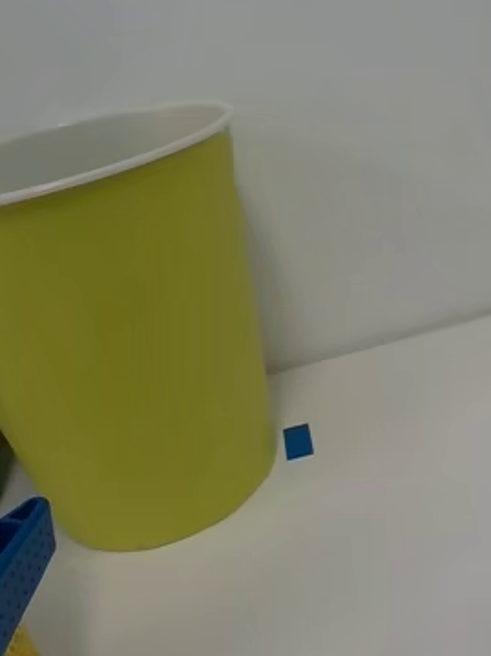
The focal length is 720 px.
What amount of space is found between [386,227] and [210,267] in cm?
20.3

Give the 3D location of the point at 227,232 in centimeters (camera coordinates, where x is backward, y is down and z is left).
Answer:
(-40.7, -5.4, 1.0)

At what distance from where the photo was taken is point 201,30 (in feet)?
1.563

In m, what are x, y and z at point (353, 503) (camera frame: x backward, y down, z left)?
(-0.429, 0.105, -0.065)

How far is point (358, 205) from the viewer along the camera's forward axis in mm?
540

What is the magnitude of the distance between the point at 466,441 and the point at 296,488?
0.369 ft

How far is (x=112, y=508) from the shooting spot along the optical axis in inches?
16.90

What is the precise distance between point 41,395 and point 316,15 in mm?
305

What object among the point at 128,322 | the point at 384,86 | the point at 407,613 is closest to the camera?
the point at 407,613

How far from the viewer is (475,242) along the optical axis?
561mm

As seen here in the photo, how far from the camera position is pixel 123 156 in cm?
48.7

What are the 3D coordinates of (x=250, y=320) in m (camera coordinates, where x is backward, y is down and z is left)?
(-0.451, -0.005, -0.004)

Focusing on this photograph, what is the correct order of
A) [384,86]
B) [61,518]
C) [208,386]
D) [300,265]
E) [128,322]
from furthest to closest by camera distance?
[300,265], [384,86], [61,518], [208,386], [128,322]

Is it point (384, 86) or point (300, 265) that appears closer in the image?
point (384, 86)

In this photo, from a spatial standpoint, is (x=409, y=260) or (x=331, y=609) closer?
(x=331, y=609)

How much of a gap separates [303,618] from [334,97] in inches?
13.49

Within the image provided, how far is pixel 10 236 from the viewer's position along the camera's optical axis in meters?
0.342

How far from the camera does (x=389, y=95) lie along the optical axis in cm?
50.5

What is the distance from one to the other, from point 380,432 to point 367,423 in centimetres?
1.5

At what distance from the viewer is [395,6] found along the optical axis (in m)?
0.478

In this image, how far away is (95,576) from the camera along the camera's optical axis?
17.14 inches

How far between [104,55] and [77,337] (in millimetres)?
213

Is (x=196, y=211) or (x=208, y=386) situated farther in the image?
(x=208, y=386)
